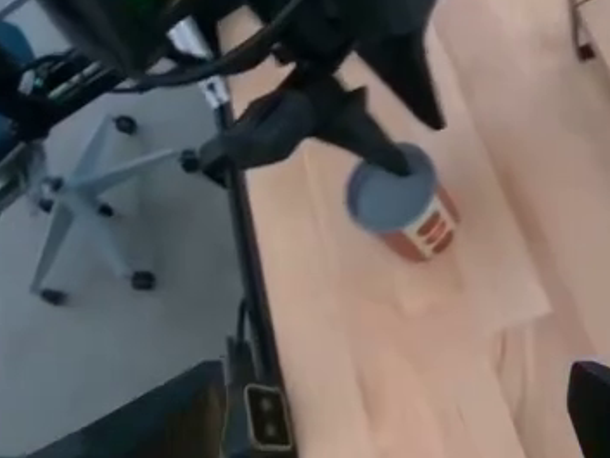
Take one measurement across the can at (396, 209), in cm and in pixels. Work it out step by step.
Real size ~ 5.5 cm
Edges: (361, 227), (440, 187)
Apparent size = sqrt((440 - 361)**2 + (227 - 187)**2) = 89 px
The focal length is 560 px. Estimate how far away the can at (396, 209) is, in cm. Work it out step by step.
Distance from the camera = focal length * real size / apparent size = 560 * 5.5 / 89 = 34.6 cm
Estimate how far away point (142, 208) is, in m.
1.767
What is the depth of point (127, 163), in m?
1.690
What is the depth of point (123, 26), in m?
0.235
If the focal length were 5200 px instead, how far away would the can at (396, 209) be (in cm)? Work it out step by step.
Distance from the camera = focal length * real size / apparent size = 5200 * 5.5 / 89 = 321.3 cm
